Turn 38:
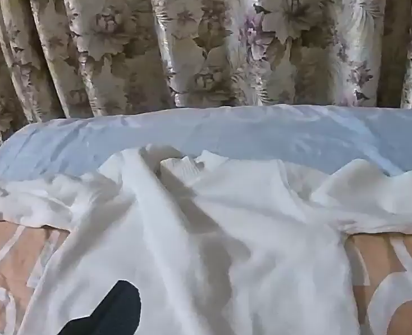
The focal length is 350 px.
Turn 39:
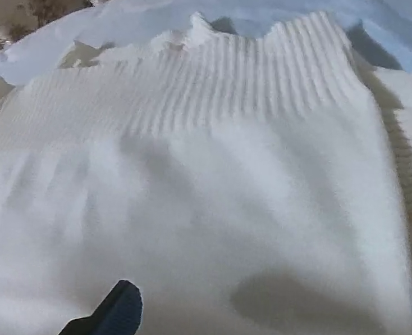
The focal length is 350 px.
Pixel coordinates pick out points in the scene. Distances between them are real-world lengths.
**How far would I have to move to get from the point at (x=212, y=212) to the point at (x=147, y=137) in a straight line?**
It's about 6.6 centimetres.

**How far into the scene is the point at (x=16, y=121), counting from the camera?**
28.3 centimetres, roughly.

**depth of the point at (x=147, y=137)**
It's about 20.3 centimetres away.

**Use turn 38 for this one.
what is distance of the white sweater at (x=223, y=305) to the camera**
Around 32.3 centimetres.

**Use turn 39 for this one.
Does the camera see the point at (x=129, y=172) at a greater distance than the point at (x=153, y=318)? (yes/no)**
Yes.

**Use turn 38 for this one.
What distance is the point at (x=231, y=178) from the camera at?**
It's 46.2 centimetres away.

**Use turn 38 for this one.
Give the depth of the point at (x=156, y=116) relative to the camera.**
Looks like 68.3 centimetres.

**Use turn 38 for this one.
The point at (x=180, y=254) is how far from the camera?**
About 35.2 centimetres from the camera.

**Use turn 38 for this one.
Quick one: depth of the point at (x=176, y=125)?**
Around 63.8 centimetres.

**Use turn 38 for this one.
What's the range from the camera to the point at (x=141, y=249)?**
I'd estimate 40.6 centimetres.

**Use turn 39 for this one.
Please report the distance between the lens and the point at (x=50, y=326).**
Estimated at 16.0 centimetres.

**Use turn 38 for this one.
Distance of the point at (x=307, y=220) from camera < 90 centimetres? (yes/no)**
Yes.

